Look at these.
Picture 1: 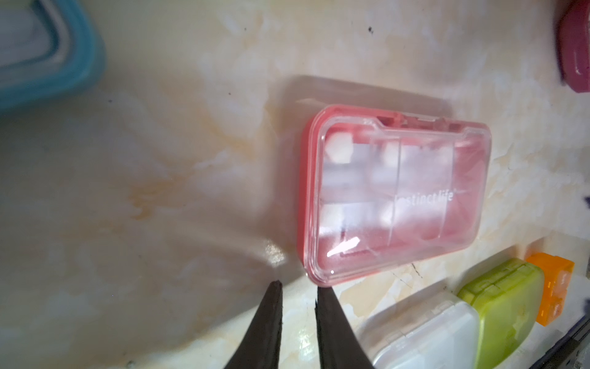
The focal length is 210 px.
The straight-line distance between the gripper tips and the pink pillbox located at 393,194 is 2.6 in.
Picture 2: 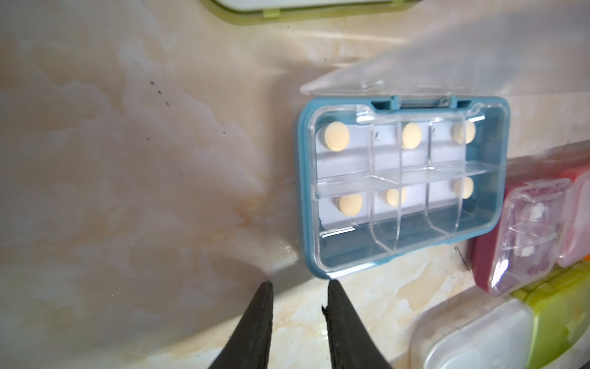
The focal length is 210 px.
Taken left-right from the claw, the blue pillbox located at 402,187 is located 2.0 in right.
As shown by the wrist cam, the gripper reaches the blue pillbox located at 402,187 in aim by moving up.
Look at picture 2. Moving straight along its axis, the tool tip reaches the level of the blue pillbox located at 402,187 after 1.0 in.
